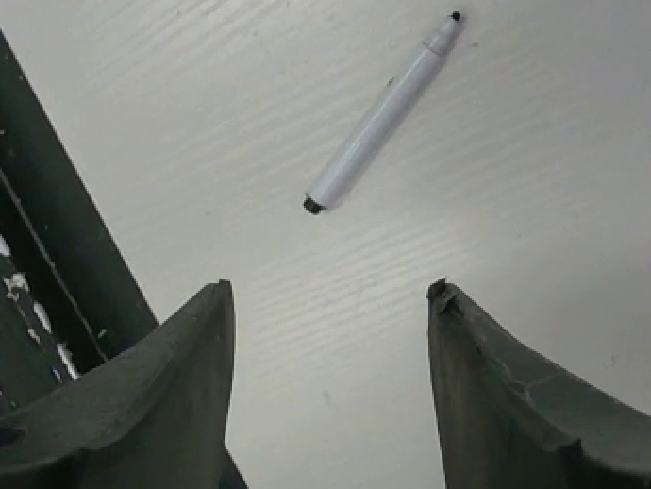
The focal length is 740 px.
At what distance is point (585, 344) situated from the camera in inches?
10.05

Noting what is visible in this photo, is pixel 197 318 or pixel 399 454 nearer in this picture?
pixel 197 318

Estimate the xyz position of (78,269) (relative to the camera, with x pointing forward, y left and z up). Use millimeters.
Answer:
(315, 105, -10)

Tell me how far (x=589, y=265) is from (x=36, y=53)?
0.223 meters

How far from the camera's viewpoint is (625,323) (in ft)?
0.820

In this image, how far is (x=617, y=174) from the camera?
0.239m

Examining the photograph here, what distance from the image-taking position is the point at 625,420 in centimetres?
8.1

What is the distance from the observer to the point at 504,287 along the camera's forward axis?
0.848ft

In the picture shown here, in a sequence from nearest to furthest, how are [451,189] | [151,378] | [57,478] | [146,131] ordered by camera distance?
1. [57,478]
2. [151,378]
3. [451,189]
4. [146,131]

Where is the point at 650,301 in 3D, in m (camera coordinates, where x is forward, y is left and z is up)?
(0.246, -0.109, -0.019)

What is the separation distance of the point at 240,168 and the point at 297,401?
93 mm

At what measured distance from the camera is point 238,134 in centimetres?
27.3

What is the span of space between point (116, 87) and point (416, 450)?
0.180 metres

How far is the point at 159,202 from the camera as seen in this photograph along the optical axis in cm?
28.9

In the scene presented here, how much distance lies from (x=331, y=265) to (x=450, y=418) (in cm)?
15.7

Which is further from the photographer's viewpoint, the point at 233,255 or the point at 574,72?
the point at 233,255

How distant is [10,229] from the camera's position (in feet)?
1.037

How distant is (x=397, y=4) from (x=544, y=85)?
0.056 meters

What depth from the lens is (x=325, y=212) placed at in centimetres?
27.1

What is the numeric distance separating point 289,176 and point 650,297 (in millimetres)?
132

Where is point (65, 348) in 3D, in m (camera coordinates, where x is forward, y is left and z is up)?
(0.317, 0.111, -0.044)

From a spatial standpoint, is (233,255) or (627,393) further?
(233,255)

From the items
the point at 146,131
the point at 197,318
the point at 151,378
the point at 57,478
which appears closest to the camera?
the point at 57,478
